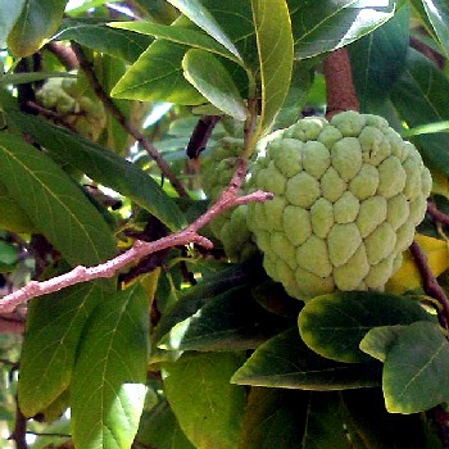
the thin twig located at <126, 121>/the green leaf located at <103, 167> closer to camera - the green leaf
the surface at <266, 313> depth (from camera) - 638 mm
the surface at <128, 313> distance from viewpoint - 658 mm
depth to the surface at <370, 277> - 617 mm
the surface at <277, 234> depth - 602 mm
3D dist the thin twig located at <126, 121> to the green leaf located at <103, 167> - 129 mm
